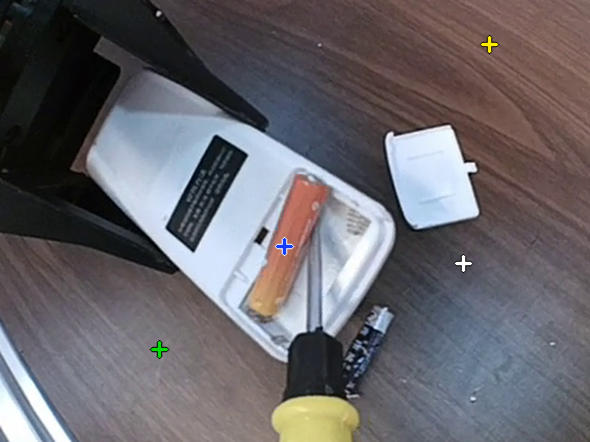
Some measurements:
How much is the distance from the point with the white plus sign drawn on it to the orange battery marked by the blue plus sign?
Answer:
Around 4.0 inches, point to point.
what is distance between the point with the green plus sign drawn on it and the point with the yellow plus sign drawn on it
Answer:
Roughly 9.4 inches.
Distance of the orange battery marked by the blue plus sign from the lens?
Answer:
Looks like 5.4 inches.
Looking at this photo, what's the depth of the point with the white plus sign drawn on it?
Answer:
It's about 8.0 inches away.
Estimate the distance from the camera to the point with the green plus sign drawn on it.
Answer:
The depth is 8.7 inches.
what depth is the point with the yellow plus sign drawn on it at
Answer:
Maybe 9.4 inches.
